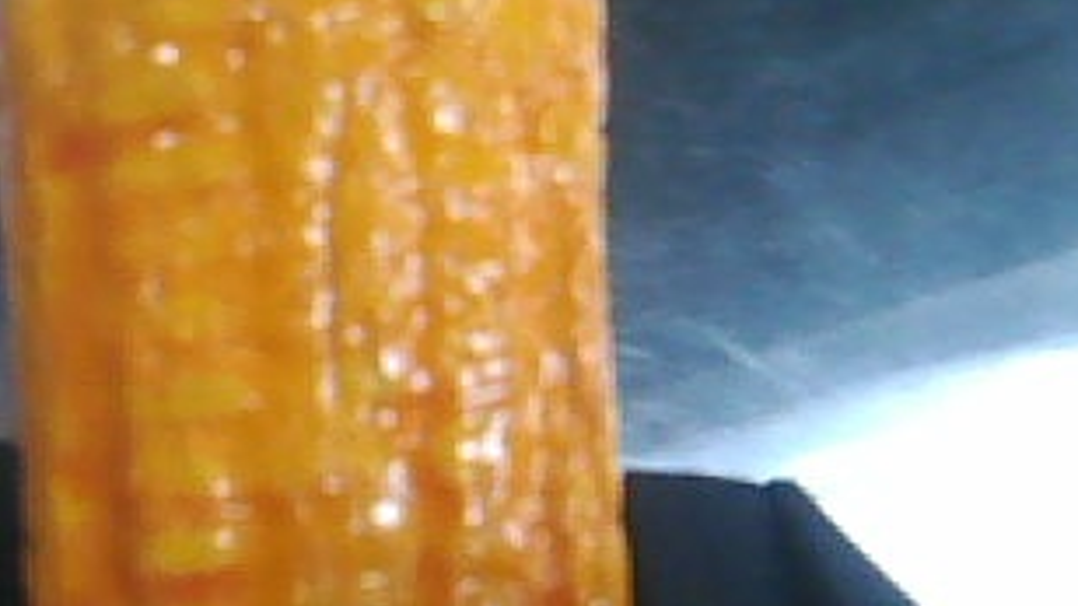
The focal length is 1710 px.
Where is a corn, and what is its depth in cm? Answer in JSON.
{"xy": [316, 341], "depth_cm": 8.8}
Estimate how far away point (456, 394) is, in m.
0.090
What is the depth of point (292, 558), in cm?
8.7
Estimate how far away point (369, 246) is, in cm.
8.9
